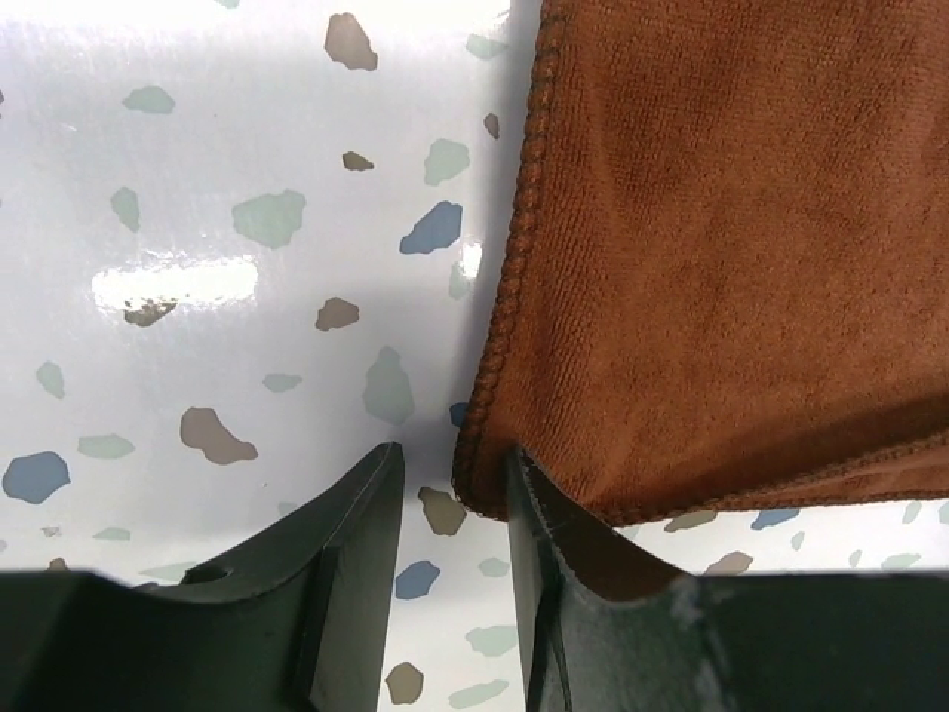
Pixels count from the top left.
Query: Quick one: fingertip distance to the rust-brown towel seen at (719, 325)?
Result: about 3.0 in
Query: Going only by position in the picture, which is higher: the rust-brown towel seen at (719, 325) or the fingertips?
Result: the rust-brown towel seen at (719, 325)
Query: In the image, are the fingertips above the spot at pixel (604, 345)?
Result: no
